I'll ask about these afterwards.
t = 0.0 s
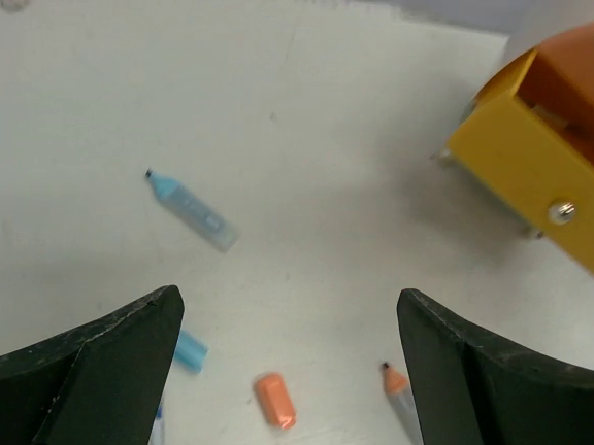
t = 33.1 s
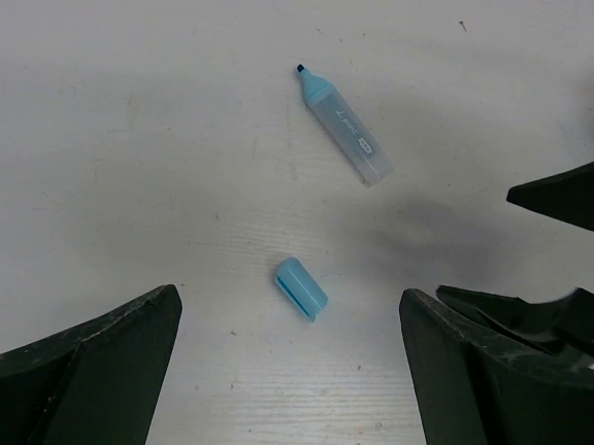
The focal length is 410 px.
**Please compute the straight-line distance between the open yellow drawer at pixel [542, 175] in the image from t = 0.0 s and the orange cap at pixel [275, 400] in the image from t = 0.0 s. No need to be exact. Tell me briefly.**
It comes to 0.30 metres.

